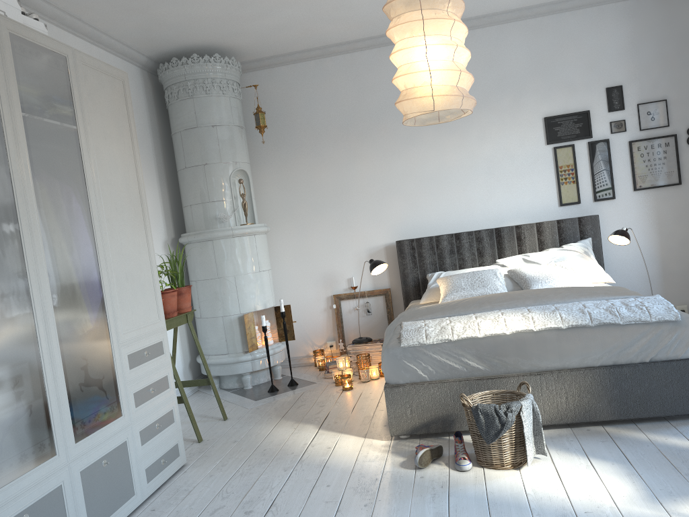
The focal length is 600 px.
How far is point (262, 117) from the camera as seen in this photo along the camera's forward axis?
513cm

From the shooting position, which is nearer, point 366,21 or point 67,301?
point 67,301

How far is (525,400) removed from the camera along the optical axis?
271cm

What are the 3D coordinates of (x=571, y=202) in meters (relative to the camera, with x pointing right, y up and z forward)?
(1.92, 0.56, 5.05)

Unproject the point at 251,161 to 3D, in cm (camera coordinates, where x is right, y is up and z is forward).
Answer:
(-86, 100, 552)

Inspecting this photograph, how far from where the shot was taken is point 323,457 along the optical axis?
317 cm

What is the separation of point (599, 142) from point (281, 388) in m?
3.33

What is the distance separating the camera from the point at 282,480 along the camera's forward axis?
9.62 ft

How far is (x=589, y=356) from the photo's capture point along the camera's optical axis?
3.02 meters

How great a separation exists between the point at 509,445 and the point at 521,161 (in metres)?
3.07

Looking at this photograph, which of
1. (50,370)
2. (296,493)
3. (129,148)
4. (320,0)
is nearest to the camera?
(50,370)

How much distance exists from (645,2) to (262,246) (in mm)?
3721

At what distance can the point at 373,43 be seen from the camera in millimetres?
5186

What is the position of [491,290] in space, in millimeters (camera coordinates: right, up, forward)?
(1078, -154, 4374)

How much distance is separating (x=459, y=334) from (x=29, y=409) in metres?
2.20

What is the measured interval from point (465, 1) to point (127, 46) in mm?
2626

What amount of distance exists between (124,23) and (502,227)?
3.29 meters

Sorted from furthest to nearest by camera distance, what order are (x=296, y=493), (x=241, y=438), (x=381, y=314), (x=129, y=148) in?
1. (x=381, y=314)
2. (x=241, y=438)
3. (x=129, y=148)
4. (x=296, y=493)

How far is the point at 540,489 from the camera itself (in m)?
2.48

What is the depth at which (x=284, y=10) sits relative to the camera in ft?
14.1

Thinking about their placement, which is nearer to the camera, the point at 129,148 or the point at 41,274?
the point at 41,274

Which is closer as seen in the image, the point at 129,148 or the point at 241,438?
the point at 129,148

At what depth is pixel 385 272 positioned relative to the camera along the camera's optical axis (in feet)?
17.7
